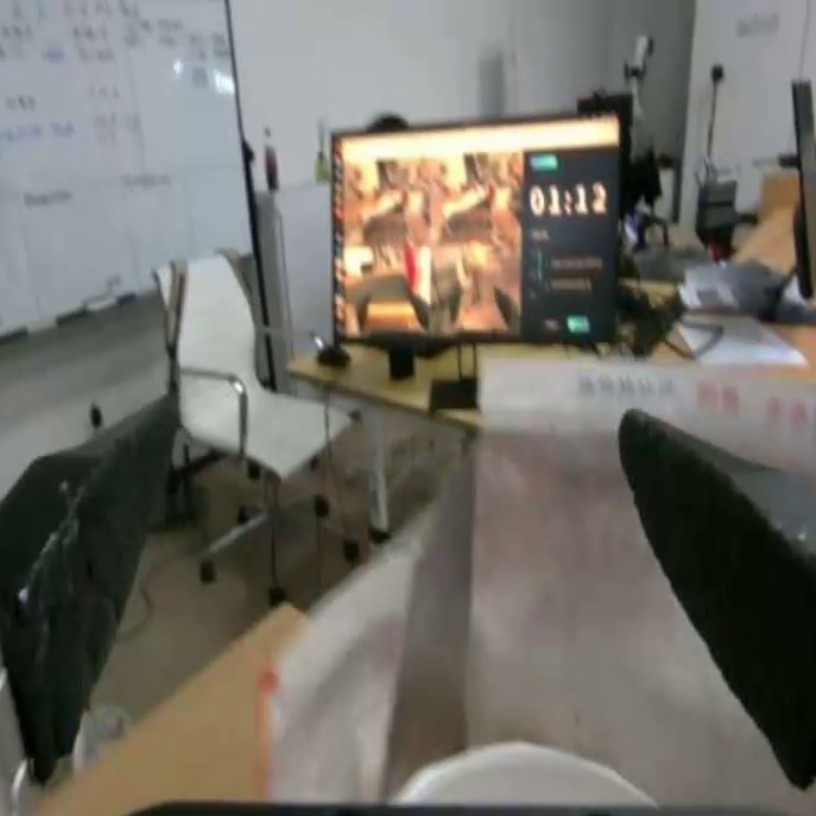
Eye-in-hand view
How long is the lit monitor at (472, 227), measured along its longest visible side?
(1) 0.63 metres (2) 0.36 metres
1
